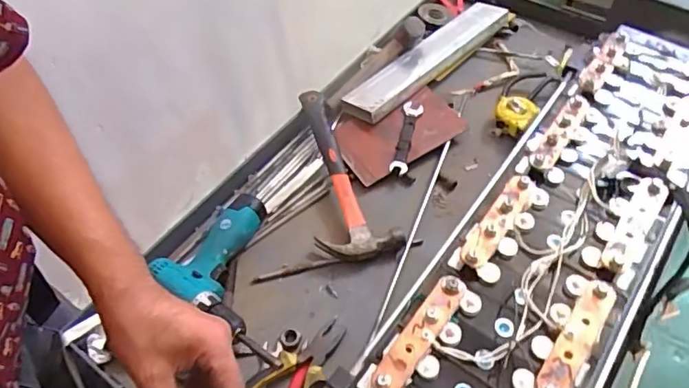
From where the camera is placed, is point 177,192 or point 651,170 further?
point 177,192

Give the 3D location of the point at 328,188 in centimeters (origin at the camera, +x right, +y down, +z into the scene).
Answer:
(-2.6, -1.0, 86.7)

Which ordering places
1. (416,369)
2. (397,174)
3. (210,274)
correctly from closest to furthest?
(416,369), (210,274), (397,174)

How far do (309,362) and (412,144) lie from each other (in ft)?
1.271

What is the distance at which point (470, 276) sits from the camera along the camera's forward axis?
1.432ft

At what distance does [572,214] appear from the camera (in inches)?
18.18

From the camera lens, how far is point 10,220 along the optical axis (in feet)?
1.150

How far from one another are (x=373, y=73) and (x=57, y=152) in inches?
26.09

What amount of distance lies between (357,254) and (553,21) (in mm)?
680

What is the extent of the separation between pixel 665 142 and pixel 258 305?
53.4 centimetres

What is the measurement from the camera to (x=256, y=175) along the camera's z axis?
87.7 cm

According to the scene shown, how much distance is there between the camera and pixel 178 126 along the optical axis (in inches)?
51.99

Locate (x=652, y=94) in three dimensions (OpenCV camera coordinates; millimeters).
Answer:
(313, -101, 540)

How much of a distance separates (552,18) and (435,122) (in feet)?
1.311

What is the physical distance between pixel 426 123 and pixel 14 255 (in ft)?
2.217

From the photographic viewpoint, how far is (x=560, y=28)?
1.085 meters

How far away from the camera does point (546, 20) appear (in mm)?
1090

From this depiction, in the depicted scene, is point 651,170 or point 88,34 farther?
point 88,34

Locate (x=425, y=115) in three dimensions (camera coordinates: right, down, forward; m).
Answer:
(0.139, -0.135, 0.918)

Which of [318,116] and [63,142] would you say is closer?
[63,142]

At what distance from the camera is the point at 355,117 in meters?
0.932

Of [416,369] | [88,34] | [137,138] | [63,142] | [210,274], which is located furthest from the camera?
[137,138]

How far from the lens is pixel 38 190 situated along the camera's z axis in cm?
41.1
